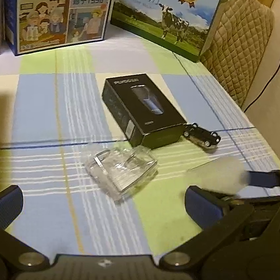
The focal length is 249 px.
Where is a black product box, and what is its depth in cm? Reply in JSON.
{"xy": [142, 111], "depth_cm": 35.0}
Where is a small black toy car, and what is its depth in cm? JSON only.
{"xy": [202, 136], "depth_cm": 37.3}
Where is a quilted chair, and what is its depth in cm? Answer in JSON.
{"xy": [240, 39], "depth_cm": 77.3}
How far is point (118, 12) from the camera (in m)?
0.64
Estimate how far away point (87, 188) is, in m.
0.30
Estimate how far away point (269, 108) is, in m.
0.87
